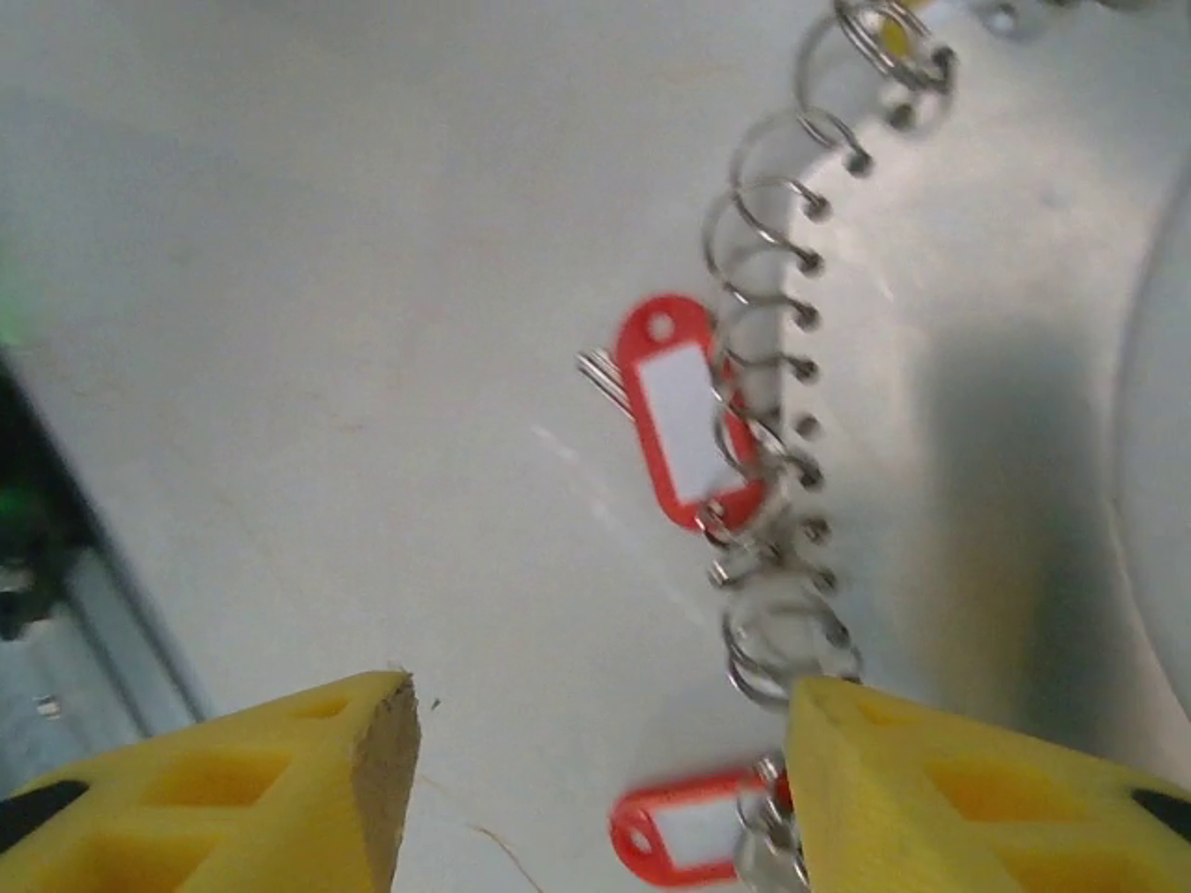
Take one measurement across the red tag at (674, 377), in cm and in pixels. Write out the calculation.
True size: about 4.2 cm
Edges: (650, 298), (712, 497)
Size in the image = sqrt((712 - 650)^2 + (497 - 298)^2) = 208 px
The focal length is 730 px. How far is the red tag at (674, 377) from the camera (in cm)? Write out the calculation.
Distance = focal length * true size / size in the image = 730 * 4.2 / 208 = 14.7 cm
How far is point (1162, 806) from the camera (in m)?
0.06
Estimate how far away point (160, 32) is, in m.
0.22
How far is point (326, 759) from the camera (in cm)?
6.9
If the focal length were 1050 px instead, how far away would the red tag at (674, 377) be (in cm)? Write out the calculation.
Distance = focal length * true size / size in the image = 1050 * 4.2 / 208 = 21.2 cm
